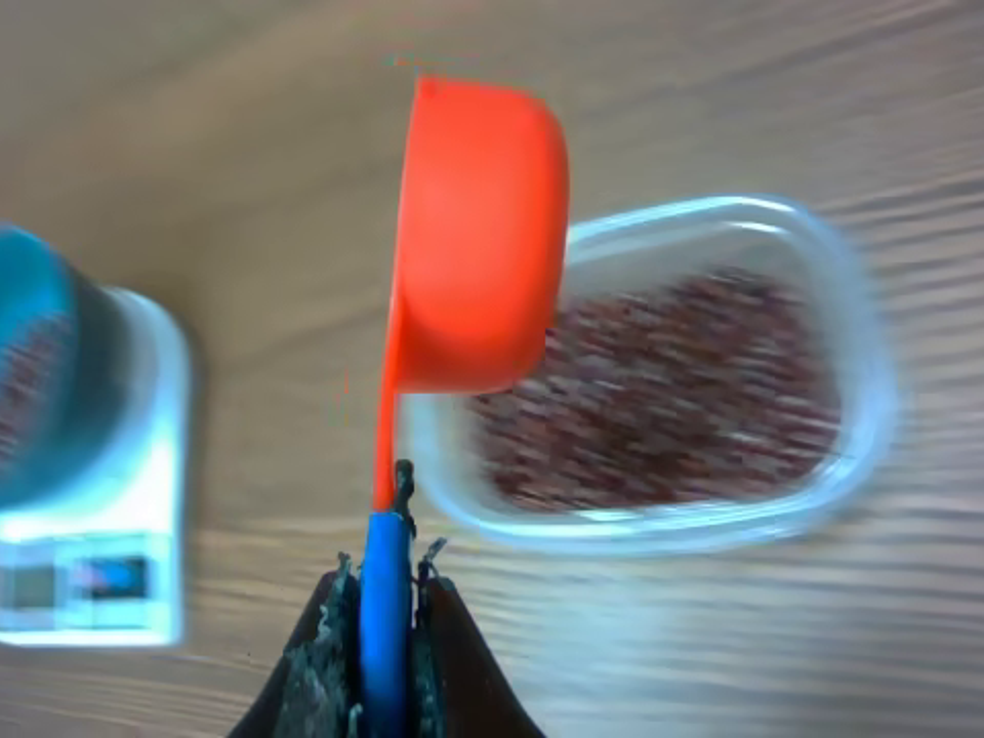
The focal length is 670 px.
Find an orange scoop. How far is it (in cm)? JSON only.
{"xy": [484, 185], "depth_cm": 11.4}
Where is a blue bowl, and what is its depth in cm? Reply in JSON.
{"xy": [7, 288], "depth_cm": 42.2}
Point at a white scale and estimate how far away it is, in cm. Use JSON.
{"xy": [78, 566], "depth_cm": 39.9}
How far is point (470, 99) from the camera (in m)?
0.121
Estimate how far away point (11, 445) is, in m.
0.408
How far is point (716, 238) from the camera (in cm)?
24.5
